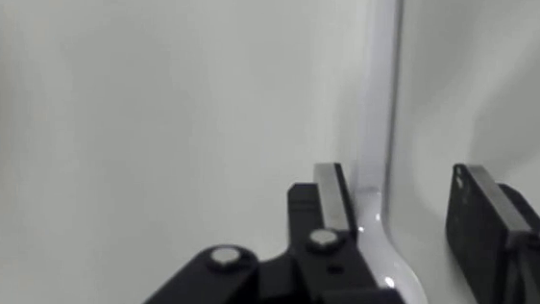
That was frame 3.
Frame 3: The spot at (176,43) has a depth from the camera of 16.5 cm.
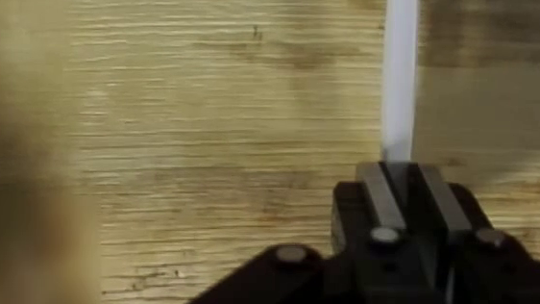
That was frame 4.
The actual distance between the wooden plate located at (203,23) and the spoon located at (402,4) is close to 5.8 cm.
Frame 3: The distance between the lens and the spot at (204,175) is 17.6 cm.
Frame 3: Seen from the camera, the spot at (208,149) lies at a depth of 17.4 cm.
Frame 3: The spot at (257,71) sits 16.7 cm from the camera.
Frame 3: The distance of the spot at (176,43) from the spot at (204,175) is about 3.6 cm.
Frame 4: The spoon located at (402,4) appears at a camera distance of 16.3 cm.
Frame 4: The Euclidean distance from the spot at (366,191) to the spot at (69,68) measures 9.8 cm.
